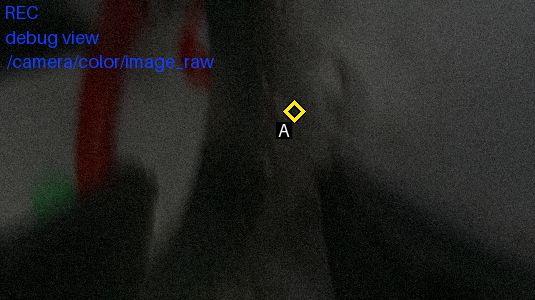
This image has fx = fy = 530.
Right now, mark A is 0.025 m from the gripper tips.
